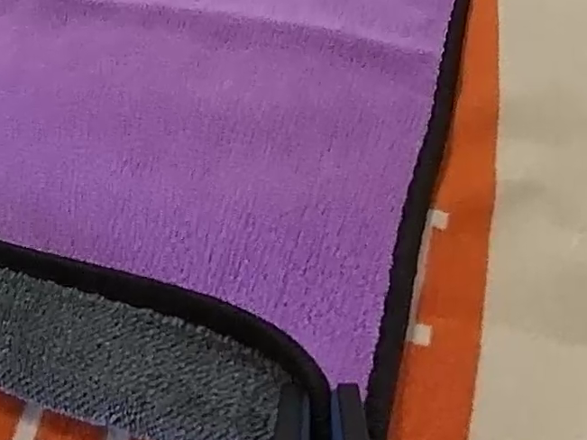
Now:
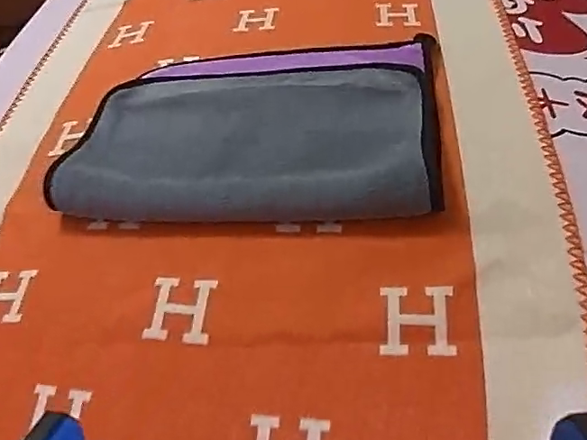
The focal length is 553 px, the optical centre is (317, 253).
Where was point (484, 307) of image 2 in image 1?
[496, 260]
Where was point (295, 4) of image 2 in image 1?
out of view
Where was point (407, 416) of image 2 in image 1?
out of view
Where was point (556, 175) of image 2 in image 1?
out of view
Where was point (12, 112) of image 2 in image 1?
out of view
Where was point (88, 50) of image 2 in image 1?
out of view
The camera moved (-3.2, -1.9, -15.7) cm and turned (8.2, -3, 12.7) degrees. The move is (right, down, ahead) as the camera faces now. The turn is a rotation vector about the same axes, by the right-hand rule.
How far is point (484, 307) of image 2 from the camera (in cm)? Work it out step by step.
In image 1: (496, 260)
Lens distortion: too large to triangulate
Depth by eye ~ 32.4 cm
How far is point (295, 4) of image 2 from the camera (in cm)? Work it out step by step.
In image 1: out of view, so can't triangulate
Depth by eye ~ 56.5 cm
